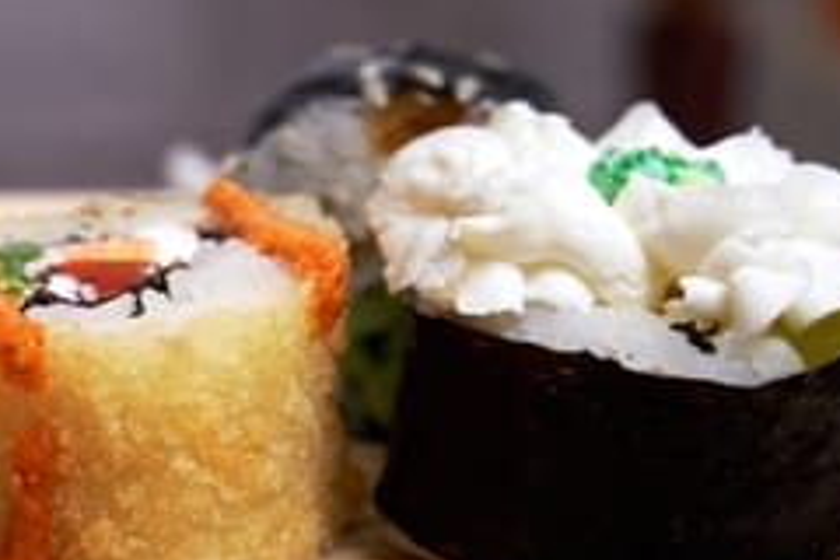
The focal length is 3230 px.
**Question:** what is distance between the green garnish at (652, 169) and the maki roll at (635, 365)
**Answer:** 2.2 centimeters

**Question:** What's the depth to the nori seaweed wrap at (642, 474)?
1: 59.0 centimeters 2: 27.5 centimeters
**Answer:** 2

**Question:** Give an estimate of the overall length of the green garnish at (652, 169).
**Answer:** 1.2 centimeters

